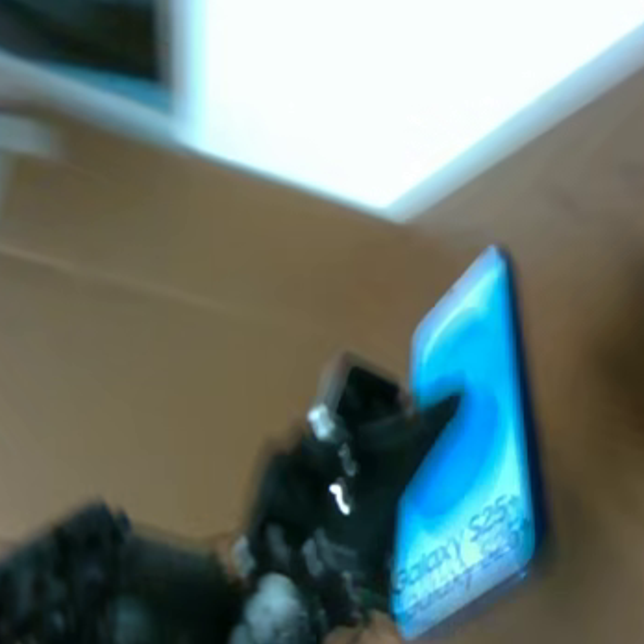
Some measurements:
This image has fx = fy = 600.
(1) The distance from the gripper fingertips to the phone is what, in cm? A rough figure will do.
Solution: approximately 10 cm
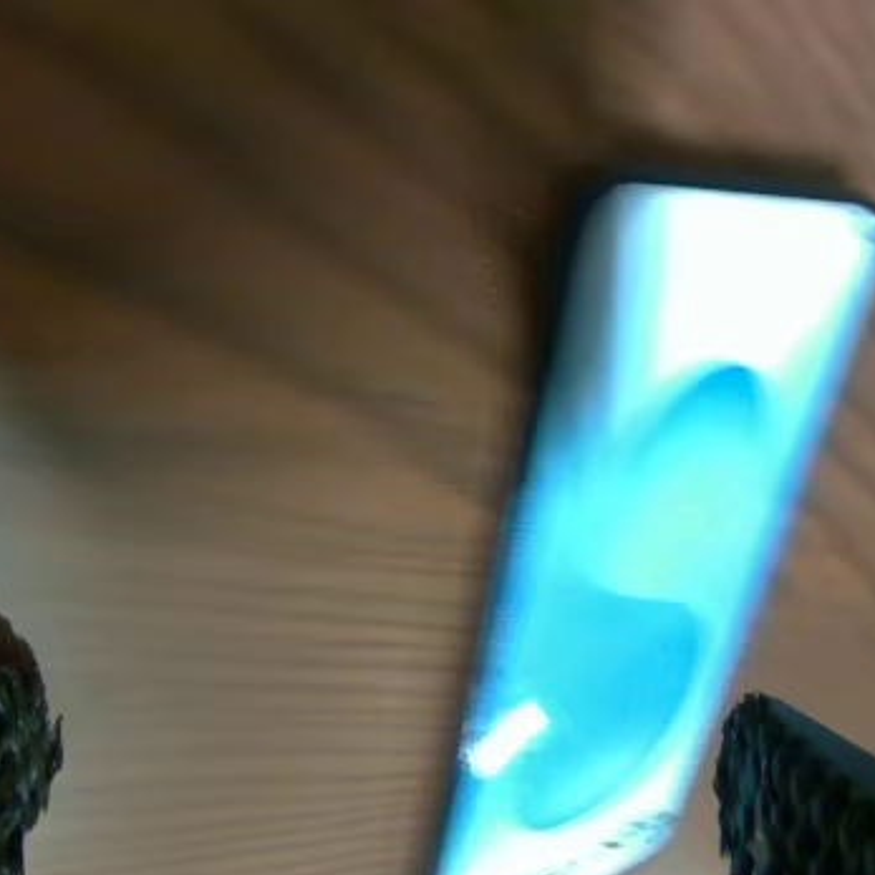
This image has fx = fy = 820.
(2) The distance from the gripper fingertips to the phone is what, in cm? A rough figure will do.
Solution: approximately 8 cm
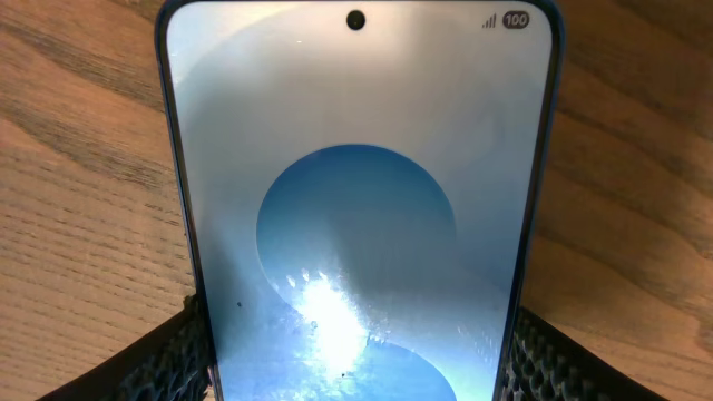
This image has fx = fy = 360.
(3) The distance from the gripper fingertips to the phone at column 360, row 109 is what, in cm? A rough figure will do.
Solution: approximately 6 cm
